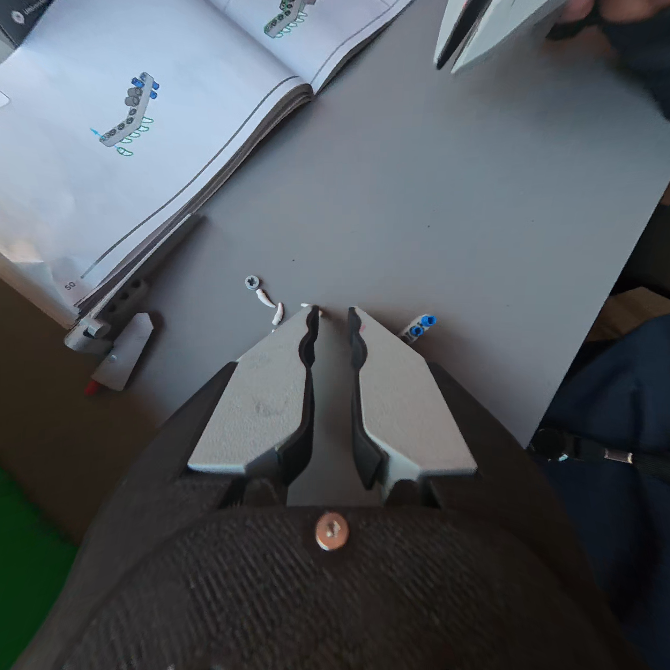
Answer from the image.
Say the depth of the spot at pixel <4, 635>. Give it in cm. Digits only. 8.6
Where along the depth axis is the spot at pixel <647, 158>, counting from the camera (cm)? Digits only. 22.0
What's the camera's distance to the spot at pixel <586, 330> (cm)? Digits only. 18.9
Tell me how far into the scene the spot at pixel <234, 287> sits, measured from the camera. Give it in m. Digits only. 0.157
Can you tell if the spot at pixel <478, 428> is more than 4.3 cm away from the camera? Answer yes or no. Yes.
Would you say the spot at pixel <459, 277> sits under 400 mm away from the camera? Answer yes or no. Yes.
